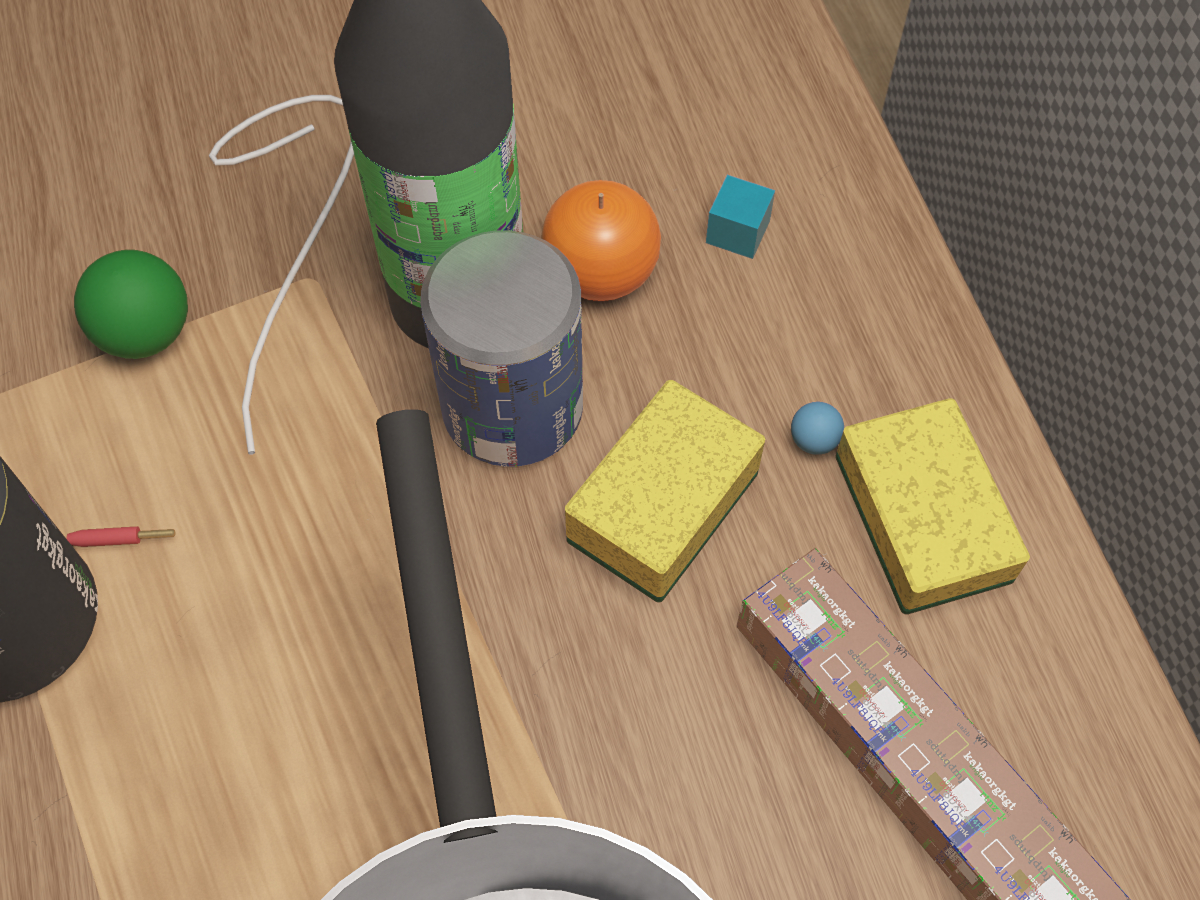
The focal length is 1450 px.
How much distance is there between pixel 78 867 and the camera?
0.65 m

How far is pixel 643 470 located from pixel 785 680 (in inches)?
4.75

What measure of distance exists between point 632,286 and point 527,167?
0.391ft

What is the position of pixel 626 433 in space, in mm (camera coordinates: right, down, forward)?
(13, -8, 710)

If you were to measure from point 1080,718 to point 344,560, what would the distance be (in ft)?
1.19

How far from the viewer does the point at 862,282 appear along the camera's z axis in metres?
0.80

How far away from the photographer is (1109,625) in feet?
2.31

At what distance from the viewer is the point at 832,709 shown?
653 mm

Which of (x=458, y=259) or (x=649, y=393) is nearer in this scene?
(x=458, y=259)

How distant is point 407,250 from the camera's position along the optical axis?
0.70 metres

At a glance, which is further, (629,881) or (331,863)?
(331,863)

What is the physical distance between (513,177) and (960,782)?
1.127ft

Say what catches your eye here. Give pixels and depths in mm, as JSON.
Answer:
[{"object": "sponge", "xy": [663, 490], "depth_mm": 695}, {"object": "ball", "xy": [817, 428], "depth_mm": 727}]

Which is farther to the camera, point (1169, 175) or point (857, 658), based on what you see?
point (1169, 175)

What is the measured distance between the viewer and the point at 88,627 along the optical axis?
0.69 meters

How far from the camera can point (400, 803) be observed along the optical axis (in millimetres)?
665

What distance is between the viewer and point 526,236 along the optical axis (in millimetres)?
678

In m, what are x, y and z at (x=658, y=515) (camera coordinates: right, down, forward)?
(0.028, 0.031, 0.689)
